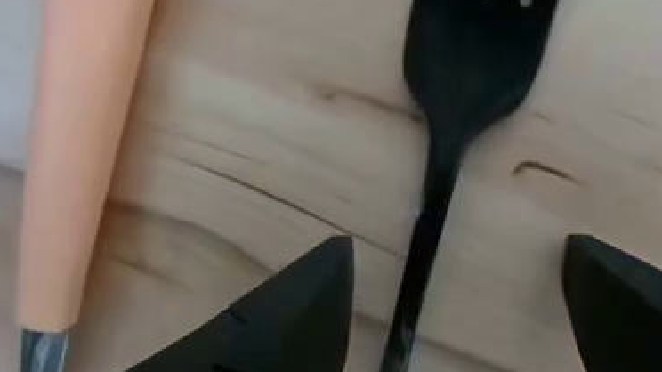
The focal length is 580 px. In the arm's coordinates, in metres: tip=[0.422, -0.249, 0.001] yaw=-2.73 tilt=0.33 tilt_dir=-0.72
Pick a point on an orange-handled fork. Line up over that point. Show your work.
Orange-handled fork: at (93, 118)
Going straight down, the gripper lands at: (474, 264)
Offset right in the picture ≈ -0.070 m
Offset up in the picture ≈ 0.028 m
Picture right, in the arm's axes = (cos(yaw), sin(yaw)) = (cos(-2.73), sin(-2.73)) = (-0.916, -0.400)
Picture up, in the arm's axes = (-sin(yaw), cos(yaw)) = (0.400, -0.916)
Move = offset right * picture right + offset up * picture up = -0.070 * (-0.916, -0.400) + 0.028 * (0.400, -0.916) = (0.075, 0.002) m
Target = tip + move = (0.422, -0.249) + (0.075, 0.002) = (0.497, -0.247) m
Distance to move = sqrt(0.075^2 + 0.002^2) = 0.075 m
Lined up before the move (within 0.02 m)? 0.075 >= 0.02, so no
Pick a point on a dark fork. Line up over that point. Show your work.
Dark fork: at (456, 63)
Going straight down, the gripper lands at: (474, 264)
Offset right in the picture ≈ -0.003 m
Offset up in the picture ≈ 0.037 m
Picture right, in the arm's axes = (cos(yaw), sin(yaw)) = (cos(-2.73), sin(-2.73)) = (-0.916, -0.400)
Picture up, in the arm's axes = (-sin(yaw), cos(yaw)) = (0.400, -0.916)
Move = offset right * picture right + offset up * picture up = -0.003 * (-0.916, -0.400) + 0.037 * (0.400, -0.916) = (0.018, -0.033) m
Target = tip + move = (0.422, -0.249) + (0.018, -0.033) = (0.440, -0.282) m
Distance to move = sqrt(0.018^2 + (-0.033)^2) = 0.038 m
Lined up before the move (within 0.02 m)? 0.038 >= 0.02, so no
